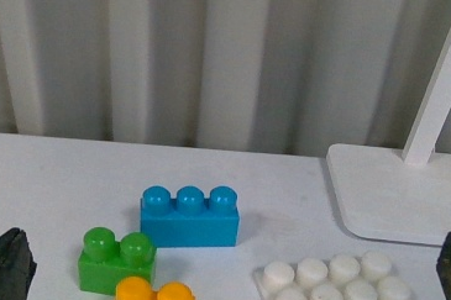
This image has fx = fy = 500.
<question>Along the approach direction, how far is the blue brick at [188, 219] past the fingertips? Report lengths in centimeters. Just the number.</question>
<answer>30.2</answer>
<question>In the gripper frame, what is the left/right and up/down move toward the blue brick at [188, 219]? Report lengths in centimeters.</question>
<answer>left: 0.4, down: 22.4</answer>
